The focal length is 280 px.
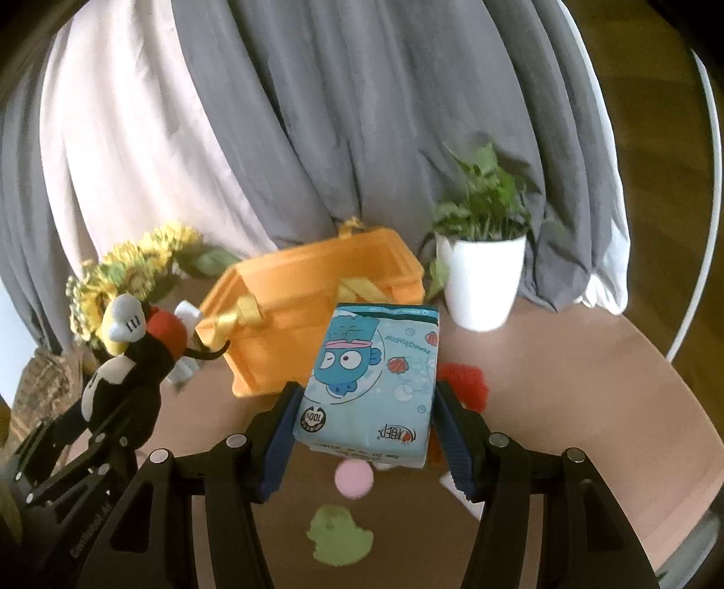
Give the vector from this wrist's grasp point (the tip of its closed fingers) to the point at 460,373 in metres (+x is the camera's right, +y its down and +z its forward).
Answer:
(0.097, 0.028, 0.146)

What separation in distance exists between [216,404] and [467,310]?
414mm

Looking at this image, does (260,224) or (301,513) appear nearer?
(301,513)

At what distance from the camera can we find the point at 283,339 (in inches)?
13.14

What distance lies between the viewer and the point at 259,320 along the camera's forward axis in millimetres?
294

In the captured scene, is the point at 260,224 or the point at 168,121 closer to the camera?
the point at 168,121

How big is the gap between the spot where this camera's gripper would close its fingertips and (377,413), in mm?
32

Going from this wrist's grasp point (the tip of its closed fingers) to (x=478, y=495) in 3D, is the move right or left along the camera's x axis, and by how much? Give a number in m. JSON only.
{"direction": "right", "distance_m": 0.029}

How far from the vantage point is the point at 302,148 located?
383mm

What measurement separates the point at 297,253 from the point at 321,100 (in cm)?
26.1

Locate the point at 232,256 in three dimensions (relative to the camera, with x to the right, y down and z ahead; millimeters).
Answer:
(-246, -102, 463)

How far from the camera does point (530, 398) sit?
0.29 m

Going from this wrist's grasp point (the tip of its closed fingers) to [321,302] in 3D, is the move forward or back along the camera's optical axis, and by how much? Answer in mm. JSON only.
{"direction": "forward", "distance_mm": 172}

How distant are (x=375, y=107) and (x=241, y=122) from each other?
0.687 ft

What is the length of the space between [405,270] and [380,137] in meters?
0.20

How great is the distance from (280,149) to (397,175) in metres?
0.19

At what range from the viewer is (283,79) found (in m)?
0.30

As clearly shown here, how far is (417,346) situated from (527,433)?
24.8 cm

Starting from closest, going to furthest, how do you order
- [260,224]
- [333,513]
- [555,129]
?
1. [333,513]
2. [555,129]
3. [260,224]

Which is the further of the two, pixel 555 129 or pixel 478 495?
pixel 555 129

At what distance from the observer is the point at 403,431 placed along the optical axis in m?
0.09

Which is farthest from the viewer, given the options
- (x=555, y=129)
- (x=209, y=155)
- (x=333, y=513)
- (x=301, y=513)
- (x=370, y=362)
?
(x=209, y=155)

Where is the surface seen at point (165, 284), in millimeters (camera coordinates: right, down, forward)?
(-316, -43, 355)

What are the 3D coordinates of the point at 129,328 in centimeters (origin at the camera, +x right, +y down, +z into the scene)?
(-12.7, 0.9, 10.9)

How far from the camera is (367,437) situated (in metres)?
0.09

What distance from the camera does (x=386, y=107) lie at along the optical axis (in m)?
0.32

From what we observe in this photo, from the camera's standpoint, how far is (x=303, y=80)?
0.31 metres
